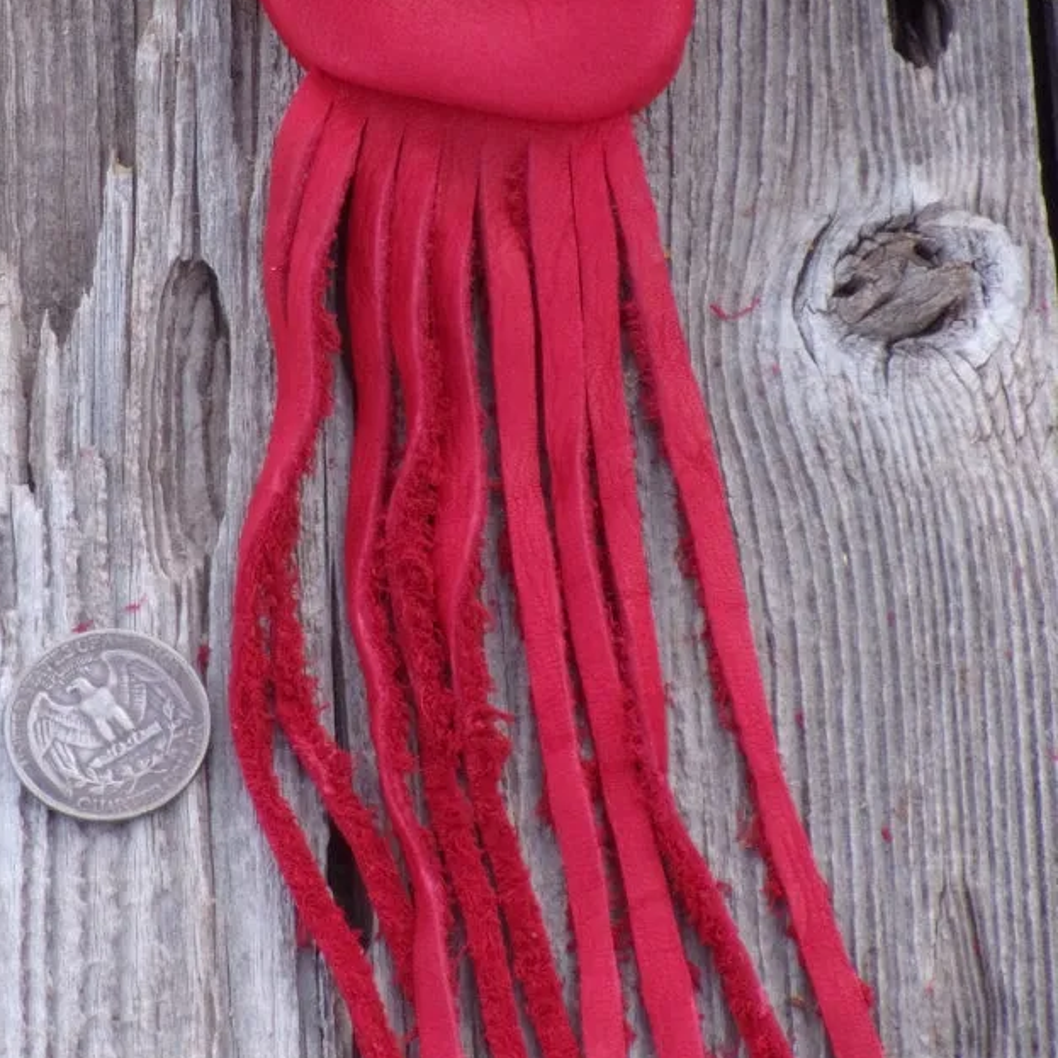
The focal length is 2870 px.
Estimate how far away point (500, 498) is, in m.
0.35
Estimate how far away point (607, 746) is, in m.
0.34
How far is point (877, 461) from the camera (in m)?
0.36
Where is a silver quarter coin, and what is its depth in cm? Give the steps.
Pixel: (107, 724)
Opposite edges: (9, 751), (206, 700)
Size in the image = √((206 - 9)² + (751 - 700)²) = 203 px
Real size ≈ 2.4 cm
Distance = focal length × real size / size in the image = 2870 × 2.4 / 203 = 33.9 cm
